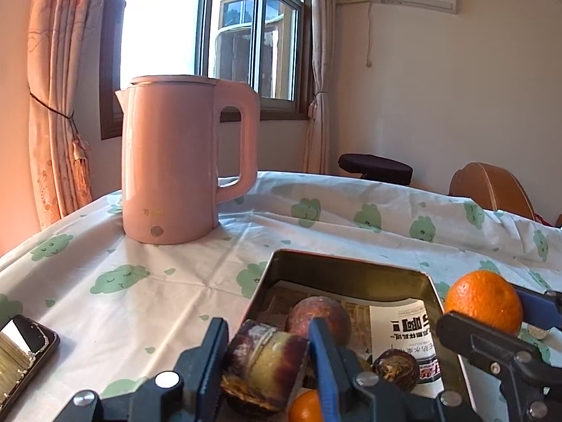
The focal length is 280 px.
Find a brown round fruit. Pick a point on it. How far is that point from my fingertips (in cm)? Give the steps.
Where the fingertips would meet: at (267, 328), depth ≈ 13.1 cm
Brown round fruit: at (310, 308), depth ≈ 19.2 cm
Ahead = object depth - fingertip depth = 19.2 - 13.1 = 6.1 cm
Right of the fingertips ≈ 3.0 cm
Down from the fingertips ≈ 0.3 cm
Straight-line distance = √(ahead² + right² + down²) = √(6.1² + 3.0² + 0.3²) = 6.8 cm
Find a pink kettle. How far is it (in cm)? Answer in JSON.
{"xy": [171, 190], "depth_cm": 33.1}
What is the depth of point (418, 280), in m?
0.240
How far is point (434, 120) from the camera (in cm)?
195.4
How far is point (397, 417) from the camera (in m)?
0.060
